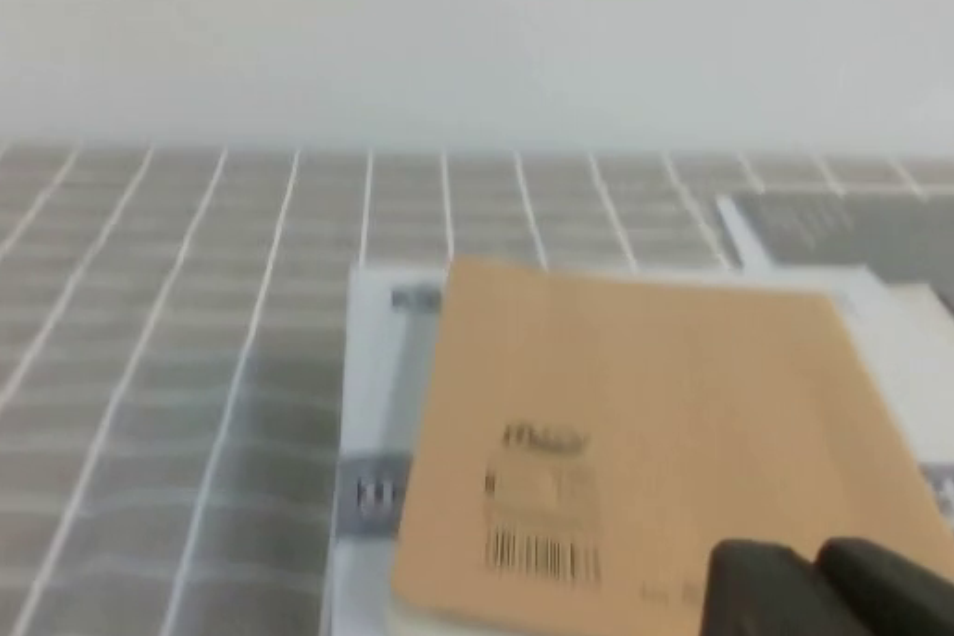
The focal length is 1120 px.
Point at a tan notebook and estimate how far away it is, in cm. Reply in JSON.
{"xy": [617, 427], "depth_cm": 33.4}
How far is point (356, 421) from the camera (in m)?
0.353
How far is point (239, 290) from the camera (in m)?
0.562
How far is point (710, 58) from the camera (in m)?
0.713
